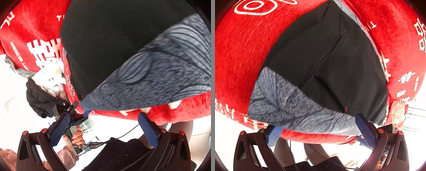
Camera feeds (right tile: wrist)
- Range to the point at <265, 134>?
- 5.5 cm, roughly.
